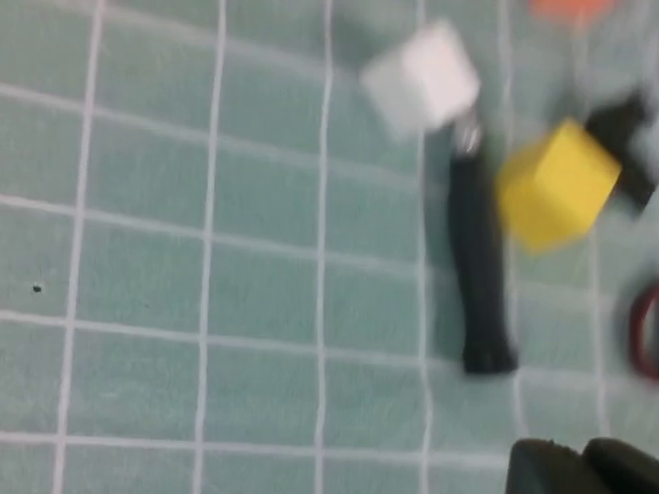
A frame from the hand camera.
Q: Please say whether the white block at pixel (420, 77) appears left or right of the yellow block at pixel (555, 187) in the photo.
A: left
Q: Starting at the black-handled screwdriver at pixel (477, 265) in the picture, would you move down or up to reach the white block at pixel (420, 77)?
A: up
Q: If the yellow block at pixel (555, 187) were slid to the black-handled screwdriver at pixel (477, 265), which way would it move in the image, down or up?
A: down
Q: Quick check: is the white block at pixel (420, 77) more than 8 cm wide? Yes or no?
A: No
